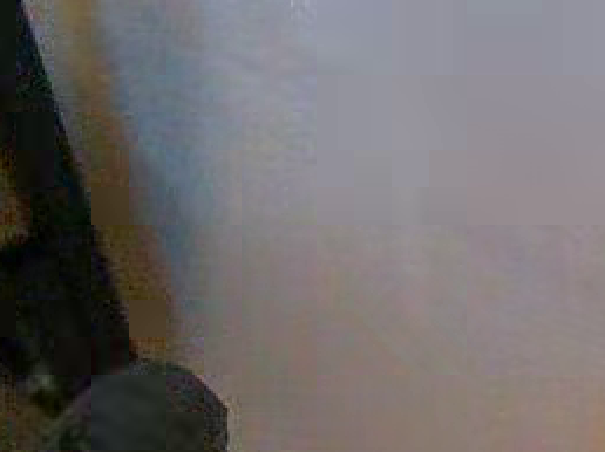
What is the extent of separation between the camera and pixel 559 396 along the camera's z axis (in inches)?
11.24

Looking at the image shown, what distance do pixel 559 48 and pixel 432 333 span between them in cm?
12.7

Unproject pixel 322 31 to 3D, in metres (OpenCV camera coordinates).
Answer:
(0.007, -0.055, 0.282)

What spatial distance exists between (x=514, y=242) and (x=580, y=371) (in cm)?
4.5

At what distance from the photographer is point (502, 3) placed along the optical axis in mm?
227

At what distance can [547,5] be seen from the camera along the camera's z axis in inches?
8.57

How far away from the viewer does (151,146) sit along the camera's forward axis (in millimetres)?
388

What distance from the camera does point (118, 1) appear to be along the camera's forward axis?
1.146ft

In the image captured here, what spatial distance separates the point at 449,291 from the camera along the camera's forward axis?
302 mm

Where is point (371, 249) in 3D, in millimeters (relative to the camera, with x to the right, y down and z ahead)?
(24, 8, 320)

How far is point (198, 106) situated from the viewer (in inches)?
13.75

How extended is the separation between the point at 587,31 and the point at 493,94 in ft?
0.12

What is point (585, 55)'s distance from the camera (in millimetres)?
216

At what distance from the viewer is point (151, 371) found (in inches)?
3.81

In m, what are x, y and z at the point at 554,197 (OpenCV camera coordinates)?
(0.066, -0.008, 0.246)
